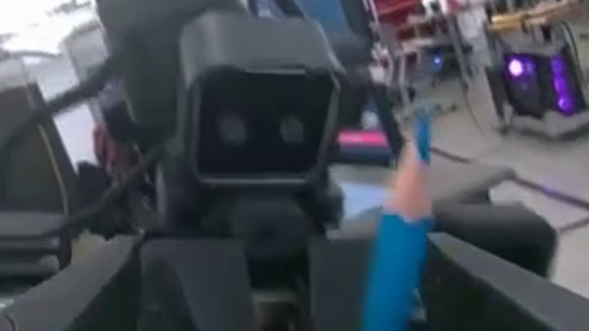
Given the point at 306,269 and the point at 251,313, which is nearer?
the point at 251,313

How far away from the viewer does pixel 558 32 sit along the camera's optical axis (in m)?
4.82

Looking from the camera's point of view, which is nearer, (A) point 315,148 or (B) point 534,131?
(A) point 315,148

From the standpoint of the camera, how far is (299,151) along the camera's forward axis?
190 millimetres

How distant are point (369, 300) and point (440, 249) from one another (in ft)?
0.05

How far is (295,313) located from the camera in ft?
0.60

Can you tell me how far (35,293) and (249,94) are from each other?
10.6cm

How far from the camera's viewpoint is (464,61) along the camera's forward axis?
549.9cm

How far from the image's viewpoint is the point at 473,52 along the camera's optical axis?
17.906 ft

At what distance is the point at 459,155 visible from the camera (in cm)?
495.4

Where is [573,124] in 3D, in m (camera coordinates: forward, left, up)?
(4.511, -1.971, 0.300)

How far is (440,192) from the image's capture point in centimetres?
110.2

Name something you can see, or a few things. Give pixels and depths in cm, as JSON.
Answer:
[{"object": "blue pencil", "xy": [383, 319], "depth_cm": 10.2}]

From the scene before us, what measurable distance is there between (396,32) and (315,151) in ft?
18.03

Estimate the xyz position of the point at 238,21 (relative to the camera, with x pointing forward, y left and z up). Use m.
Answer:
(0.187, 0.018, 0.046)

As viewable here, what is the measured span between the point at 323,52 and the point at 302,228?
54 mm

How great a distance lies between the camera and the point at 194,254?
0.16 metres
